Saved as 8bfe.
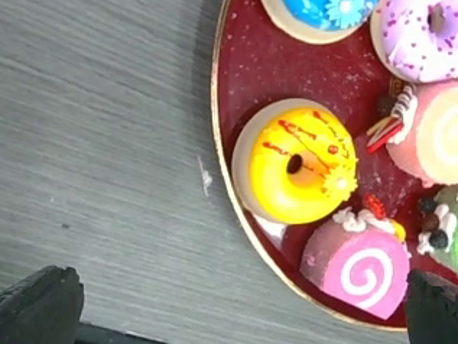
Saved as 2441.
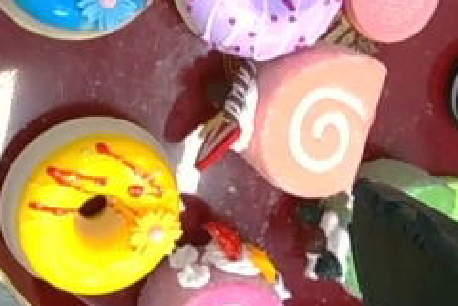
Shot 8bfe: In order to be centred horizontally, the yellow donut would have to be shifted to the left.
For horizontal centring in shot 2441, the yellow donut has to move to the right.
